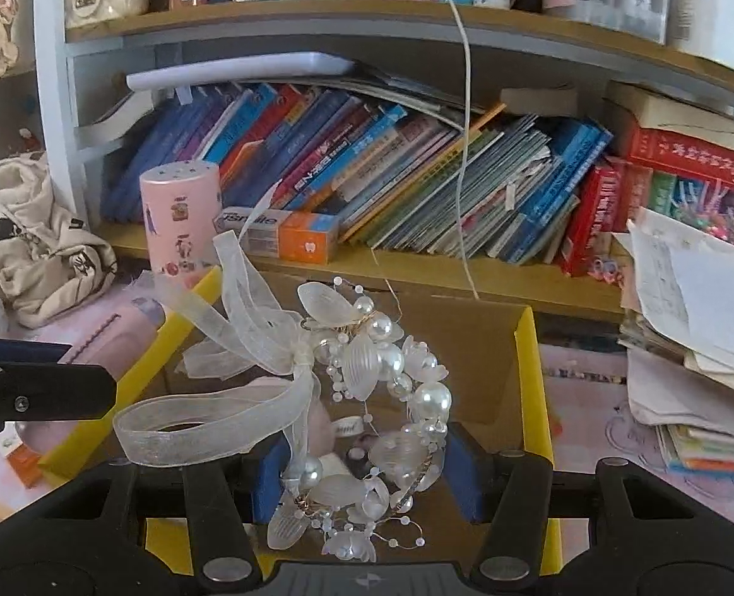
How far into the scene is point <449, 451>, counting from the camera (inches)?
Roughly 4.6 in.

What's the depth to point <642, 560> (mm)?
Roughly 51 mm from the viewpoint.

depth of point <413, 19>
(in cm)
42.1 cm or so.

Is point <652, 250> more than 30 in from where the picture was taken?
no

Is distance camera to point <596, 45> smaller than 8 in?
no

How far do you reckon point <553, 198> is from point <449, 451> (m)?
approx 0.464 m

